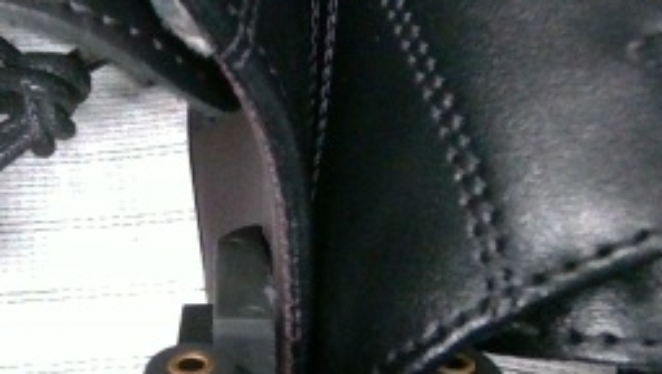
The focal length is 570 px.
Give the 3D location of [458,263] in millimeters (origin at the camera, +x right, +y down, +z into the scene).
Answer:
(14, 9, 66)

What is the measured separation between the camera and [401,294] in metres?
0.070

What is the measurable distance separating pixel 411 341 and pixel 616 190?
1.04 inches

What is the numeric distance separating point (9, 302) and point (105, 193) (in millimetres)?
62

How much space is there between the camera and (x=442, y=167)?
72 millimetres

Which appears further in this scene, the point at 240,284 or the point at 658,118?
the point at 240,284

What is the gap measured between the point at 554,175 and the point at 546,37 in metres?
0.017

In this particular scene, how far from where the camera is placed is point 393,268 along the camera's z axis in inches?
2.85

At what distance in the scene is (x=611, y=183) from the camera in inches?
2.45

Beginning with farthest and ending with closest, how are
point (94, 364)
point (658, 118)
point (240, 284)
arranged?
point (94, 364) > point (240, 284) > point (658, 118)

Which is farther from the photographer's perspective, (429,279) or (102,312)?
(102,312)

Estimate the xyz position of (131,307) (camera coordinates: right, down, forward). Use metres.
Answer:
(-0.082, 0.049, 0.219)

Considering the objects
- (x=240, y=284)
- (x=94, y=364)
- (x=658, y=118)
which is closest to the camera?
(x=658, y=118)

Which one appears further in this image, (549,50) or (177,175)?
(177,175)

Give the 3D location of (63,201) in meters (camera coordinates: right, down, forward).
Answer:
(-0.109, 0.005, 0.217)

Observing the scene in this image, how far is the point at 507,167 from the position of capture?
0.068 metres

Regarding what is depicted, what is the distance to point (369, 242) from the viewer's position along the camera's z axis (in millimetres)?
76

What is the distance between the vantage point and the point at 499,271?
0.064m

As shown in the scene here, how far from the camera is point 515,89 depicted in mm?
71

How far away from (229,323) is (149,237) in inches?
6.13

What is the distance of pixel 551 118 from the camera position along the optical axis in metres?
0.067
